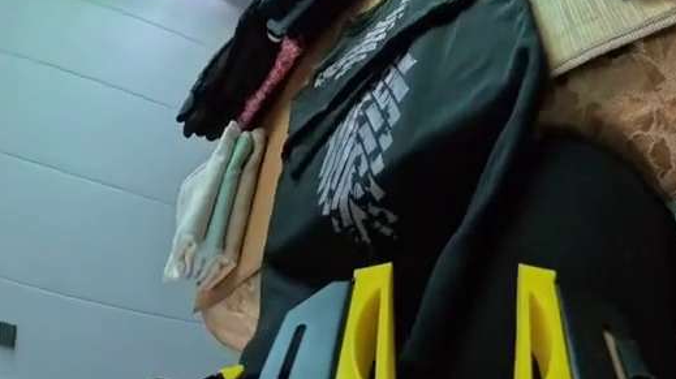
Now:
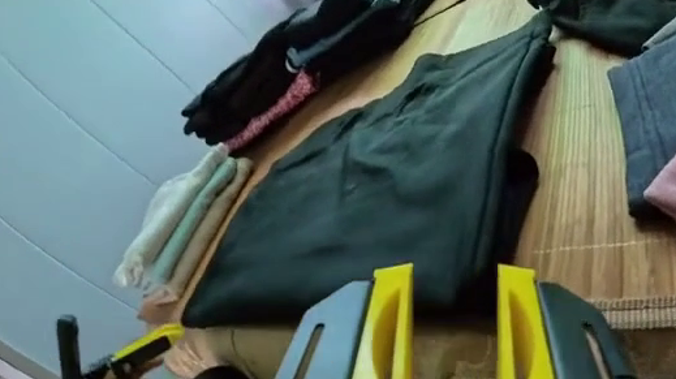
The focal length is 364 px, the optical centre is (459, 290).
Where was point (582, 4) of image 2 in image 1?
out of view
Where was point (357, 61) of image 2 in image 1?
[335, 12]
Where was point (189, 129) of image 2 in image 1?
[188, 131]
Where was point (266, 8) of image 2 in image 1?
[212, 13]
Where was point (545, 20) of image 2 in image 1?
out of view
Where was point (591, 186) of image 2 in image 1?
out of view
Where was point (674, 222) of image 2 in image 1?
out of view
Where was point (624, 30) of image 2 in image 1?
out of view
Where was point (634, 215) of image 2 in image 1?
out of view
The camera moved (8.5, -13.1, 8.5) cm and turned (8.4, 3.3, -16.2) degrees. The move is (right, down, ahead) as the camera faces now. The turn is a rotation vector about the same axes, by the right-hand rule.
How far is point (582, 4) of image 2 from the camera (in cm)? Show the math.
Match in image 1: out of view, so can't triangulate
Depth by eye ≈ 33.4 cm
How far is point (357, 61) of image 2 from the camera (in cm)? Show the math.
Match in image 1: (335, 12)
Lens distortion: too large to triangulate
Depth by eye ≈ 83.1 cm
